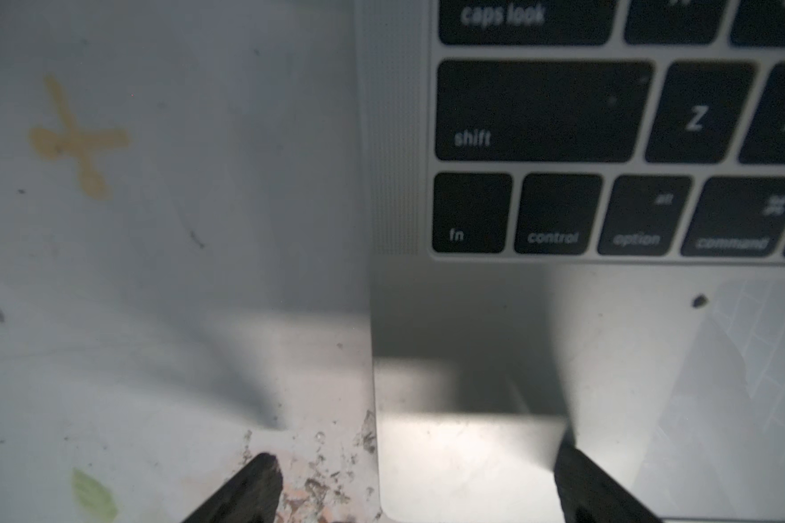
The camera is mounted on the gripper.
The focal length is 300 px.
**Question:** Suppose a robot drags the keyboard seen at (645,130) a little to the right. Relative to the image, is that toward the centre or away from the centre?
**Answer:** away from the centre

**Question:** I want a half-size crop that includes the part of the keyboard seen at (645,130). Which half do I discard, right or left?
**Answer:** left

